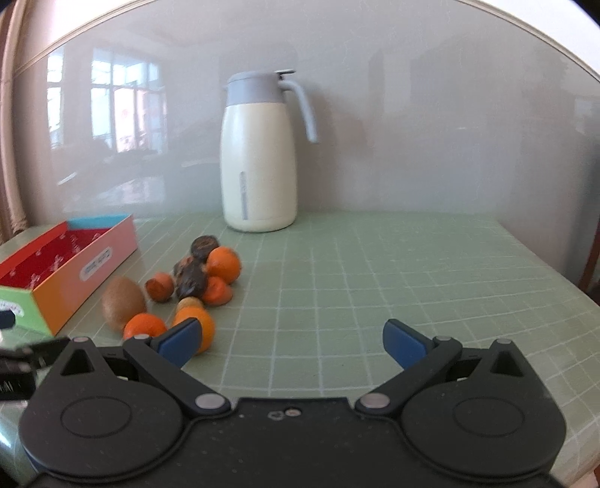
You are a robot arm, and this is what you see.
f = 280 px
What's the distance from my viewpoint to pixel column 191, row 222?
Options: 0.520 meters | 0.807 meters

0.520 meters

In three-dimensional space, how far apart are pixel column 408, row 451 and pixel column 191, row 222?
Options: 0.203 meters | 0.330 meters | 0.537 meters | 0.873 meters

0.537 meters

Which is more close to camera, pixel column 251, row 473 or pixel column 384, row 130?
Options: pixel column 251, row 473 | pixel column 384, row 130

pixel column 251, row 473

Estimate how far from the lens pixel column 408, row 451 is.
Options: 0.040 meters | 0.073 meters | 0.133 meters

0.040 meters

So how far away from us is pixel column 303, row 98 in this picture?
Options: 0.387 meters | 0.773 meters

0.387 meters

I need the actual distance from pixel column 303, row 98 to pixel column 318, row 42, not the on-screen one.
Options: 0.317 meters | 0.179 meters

0.179 meters

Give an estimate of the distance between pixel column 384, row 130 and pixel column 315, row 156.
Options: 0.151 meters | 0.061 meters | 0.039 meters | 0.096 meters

0.151 meters

